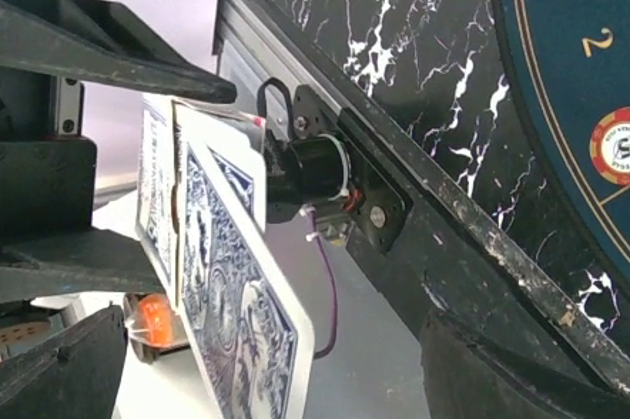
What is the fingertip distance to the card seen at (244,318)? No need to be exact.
Around 4 cm.
